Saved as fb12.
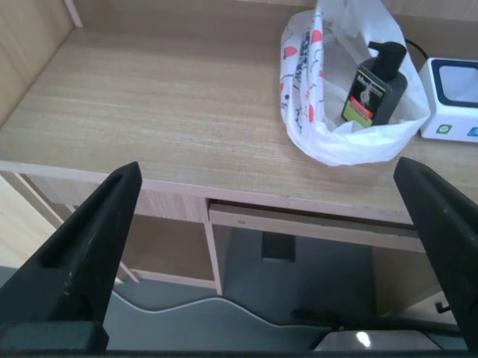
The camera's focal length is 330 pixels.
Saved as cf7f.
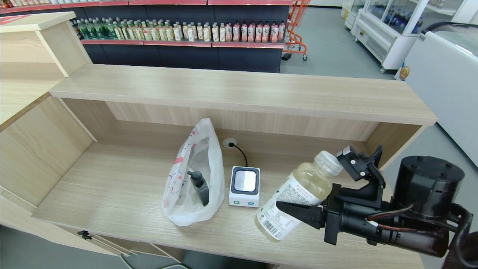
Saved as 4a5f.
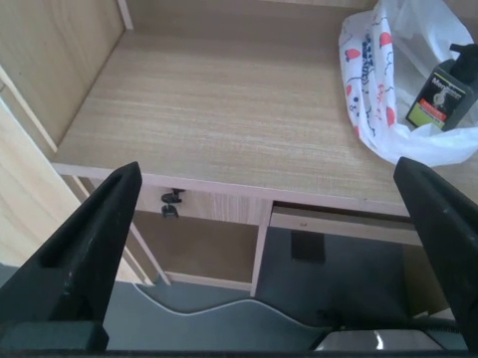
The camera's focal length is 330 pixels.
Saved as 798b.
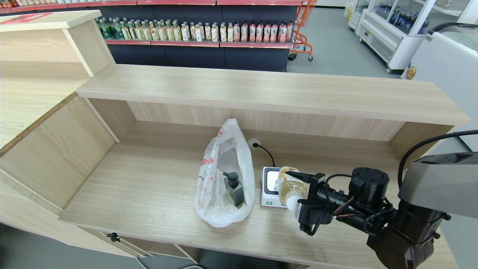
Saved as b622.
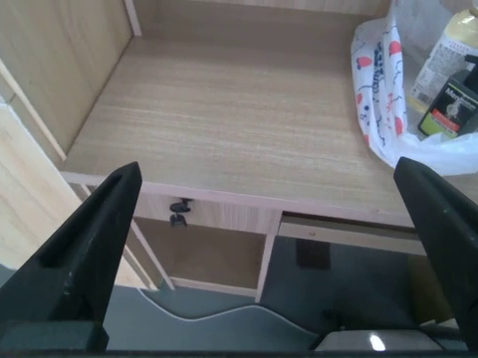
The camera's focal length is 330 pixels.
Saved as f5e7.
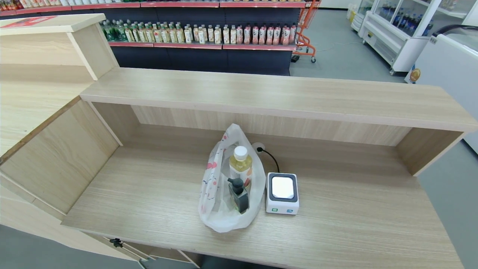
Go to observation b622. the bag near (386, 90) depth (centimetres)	47.3
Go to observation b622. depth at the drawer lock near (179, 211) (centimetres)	49.3
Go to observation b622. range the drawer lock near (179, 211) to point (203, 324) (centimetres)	65.8
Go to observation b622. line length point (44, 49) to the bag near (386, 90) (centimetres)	46.7
